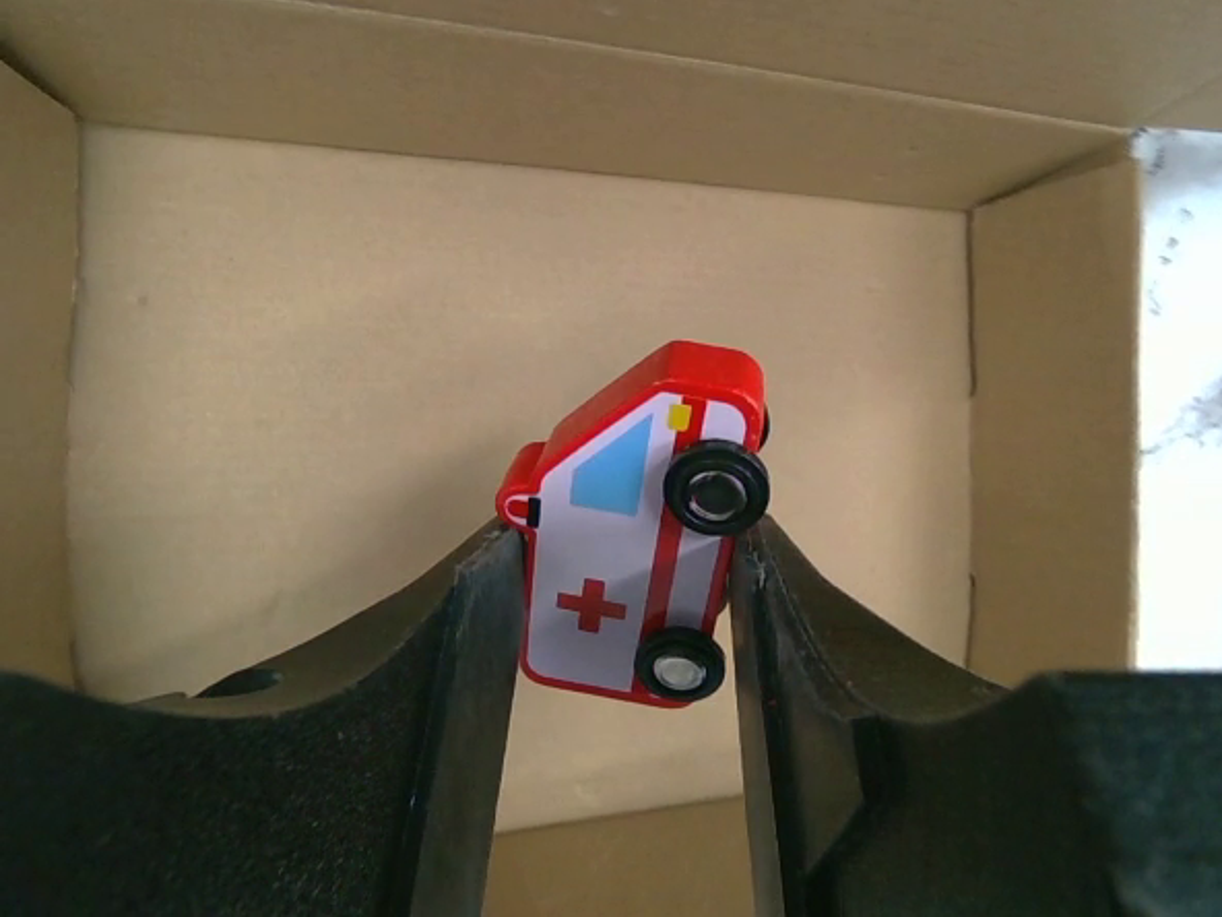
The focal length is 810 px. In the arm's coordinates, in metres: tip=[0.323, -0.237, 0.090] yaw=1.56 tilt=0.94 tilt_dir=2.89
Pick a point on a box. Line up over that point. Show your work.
Box: pixel (356, 193)
Spot straight below the gripper: (629, 532)
Gap right in the picture: about -0.051 m
Gap up in the picture: about 0.079 m
Picture right, in the arm's axes = (cos(yaw), sin(yaw)) = (cos(1.56), sin(1.56)) = (0.011, 1.000)
Picture up, in the arm's axes = (-sin(yaw), cos(yaw)) = (-1.000, 0.011)
Move = gap right * picture right + gap up * picture up = -0.051 * (0.011, 1.000) + 0.079 * (-1.000, 0.011) = (-0.080, -0.050) m
Target = tip + move = (0.323, -0.237) + (-0.080, -0.050) = (0.243, -0.287) m
Length of the move = sqrt((-0.080)^2 + (-0.050)^2) = 0.094 m
Lined up already (within 0.02 m)? 0.094 >= 0.02, so no
